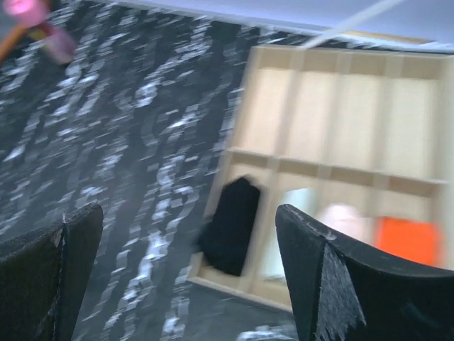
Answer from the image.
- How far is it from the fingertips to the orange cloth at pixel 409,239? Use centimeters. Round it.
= 26
